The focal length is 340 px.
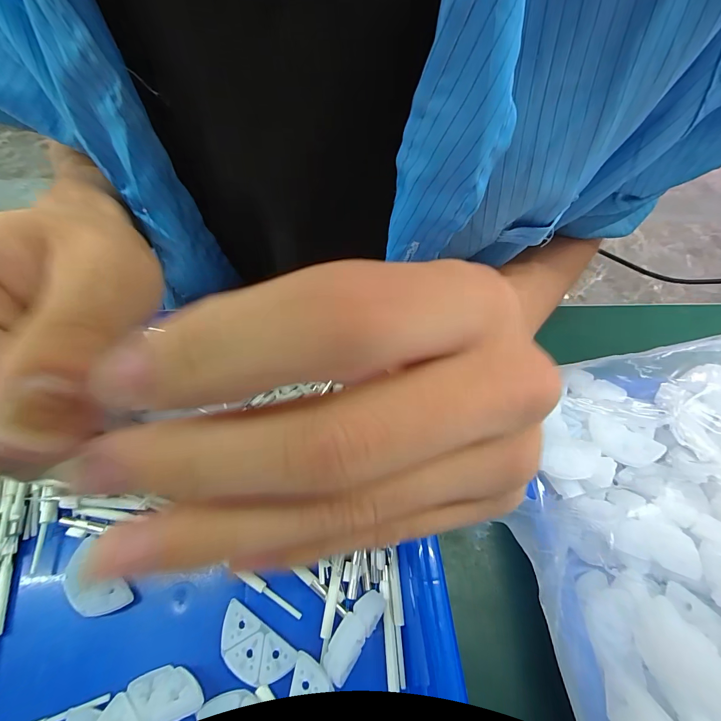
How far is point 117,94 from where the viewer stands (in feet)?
0.46

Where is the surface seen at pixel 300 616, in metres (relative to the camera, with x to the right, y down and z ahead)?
(-0.029, 0.123, 0.164)

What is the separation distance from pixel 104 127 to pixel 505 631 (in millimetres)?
320

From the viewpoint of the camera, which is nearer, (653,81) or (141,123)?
(653,81)

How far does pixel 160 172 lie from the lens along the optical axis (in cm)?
16.9

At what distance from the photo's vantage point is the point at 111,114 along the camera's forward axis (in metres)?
0.15

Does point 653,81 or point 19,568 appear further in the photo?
point 19,568

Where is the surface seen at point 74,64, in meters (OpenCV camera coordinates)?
(-0.111, -0.115, 0.133)

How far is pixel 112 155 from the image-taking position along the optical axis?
0.17m

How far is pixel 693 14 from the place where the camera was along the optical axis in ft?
0.36

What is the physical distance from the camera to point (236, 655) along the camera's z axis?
0.15 metres

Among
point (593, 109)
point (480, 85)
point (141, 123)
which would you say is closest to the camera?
point (480, 85)

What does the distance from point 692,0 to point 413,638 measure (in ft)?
0.85

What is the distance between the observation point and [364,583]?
171 millimetres

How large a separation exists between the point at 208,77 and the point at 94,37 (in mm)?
39

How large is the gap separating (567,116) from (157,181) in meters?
0.18

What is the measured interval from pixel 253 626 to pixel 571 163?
0.25 meters

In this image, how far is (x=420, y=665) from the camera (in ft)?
0.49

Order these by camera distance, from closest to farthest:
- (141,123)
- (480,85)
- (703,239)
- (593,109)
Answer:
(480,85) → (593,109) → (141,123) → (703,239)

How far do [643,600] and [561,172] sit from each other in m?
0.20

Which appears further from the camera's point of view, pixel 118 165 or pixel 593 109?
pixel 118 165

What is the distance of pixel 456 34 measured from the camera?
0.10m

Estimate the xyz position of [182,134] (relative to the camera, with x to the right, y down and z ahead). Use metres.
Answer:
(-0.085, -0.108, 0.163)
